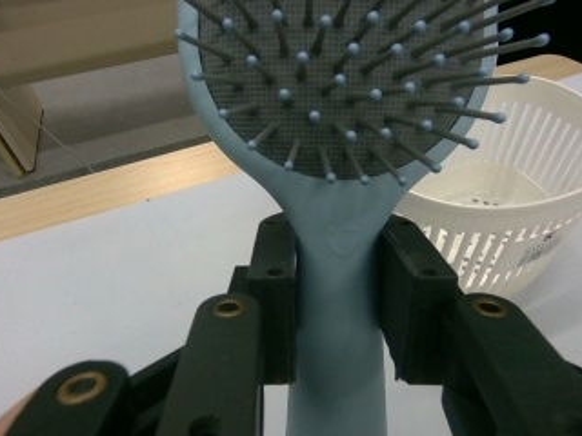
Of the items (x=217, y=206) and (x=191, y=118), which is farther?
(x=191, y=118)

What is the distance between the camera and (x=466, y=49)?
0.074 m

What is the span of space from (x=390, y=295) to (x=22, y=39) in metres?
1.685

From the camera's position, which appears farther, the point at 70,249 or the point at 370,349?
the point at 70,249

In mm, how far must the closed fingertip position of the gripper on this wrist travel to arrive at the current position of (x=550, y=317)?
218

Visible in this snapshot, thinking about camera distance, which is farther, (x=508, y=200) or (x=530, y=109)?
(x=508, y=200)

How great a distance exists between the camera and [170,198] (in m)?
0.365

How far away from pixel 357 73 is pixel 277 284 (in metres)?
0.045

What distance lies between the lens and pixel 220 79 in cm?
7.8

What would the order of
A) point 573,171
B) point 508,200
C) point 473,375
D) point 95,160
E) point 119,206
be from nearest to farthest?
point 473,375 < point 573,171 < point 508,200 < point 119,206 < point 95,160

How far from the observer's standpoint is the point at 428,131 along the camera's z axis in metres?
0.078

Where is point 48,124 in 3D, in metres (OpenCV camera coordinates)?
(-1.159, -0.448, 1.907)

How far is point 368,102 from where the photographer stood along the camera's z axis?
80 mm

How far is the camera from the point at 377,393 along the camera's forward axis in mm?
99

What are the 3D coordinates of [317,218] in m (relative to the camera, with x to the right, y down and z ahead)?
(0.006, 0.000, 0.088)

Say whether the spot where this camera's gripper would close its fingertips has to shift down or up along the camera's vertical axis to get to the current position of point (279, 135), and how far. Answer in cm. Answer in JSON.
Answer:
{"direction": "up", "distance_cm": 2.5}

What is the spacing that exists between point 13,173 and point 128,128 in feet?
1.617

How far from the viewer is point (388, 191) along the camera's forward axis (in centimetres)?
8.6

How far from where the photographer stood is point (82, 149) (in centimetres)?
172.8

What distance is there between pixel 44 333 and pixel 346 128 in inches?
10.95

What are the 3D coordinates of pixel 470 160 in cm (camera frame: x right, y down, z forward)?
(14.8, -4.7, 32.0)

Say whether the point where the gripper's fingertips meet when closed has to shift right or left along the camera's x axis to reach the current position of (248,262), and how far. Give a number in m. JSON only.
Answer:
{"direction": "left", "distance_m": 0.046}

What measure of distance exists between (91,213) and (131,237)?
0.084 metres

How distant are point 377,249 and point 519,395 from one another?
4.7cm

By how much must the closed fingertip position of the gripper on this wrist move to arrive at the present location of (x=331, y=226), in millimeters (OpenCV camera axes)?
(-4, -6, -25)

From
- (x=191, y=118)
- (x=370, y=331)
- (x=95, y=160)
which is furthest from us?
(x=191, y=118)

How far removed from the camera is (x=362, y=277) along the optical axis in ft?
0.300
